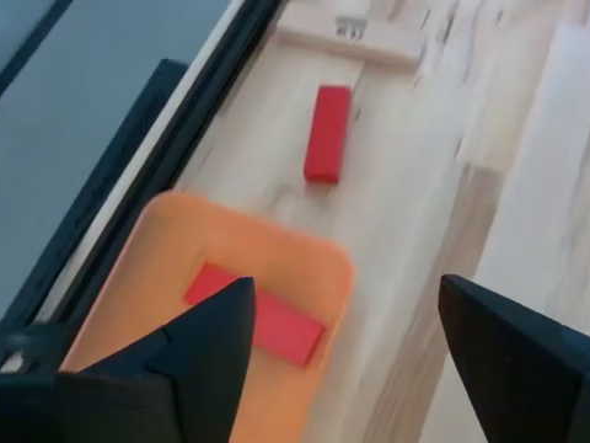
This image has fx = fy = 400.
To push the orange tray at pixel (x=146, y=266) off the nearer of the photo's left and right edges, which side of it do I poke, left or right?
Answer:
Right
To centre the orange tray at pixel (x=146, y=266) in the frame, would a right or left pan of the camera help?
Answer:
Left
